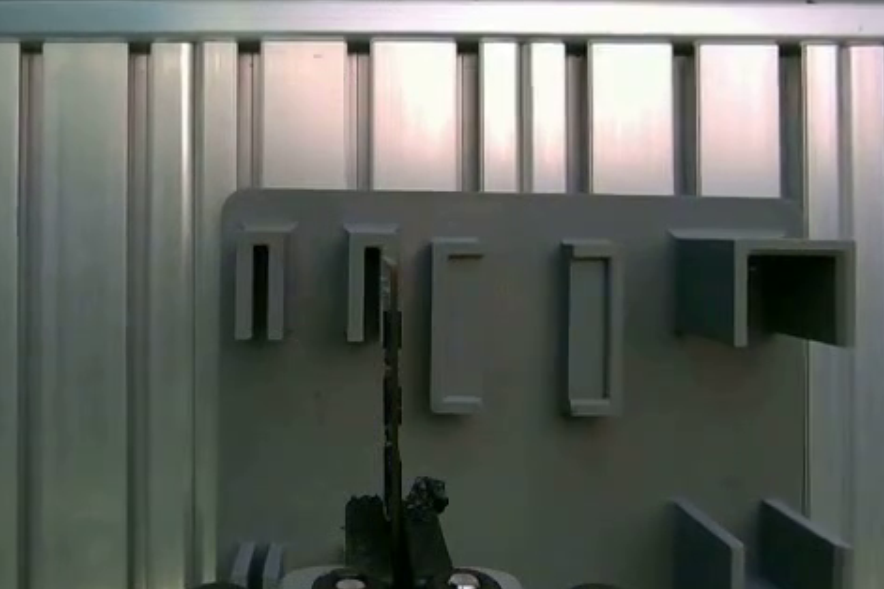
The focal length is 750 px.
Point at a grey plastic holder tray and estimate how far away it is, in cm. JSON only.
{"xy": [603, 357], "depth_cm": 25.2}
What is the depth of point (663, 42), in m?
0.271
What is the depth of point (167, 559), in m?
0.265
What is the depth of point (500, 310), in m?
0.261
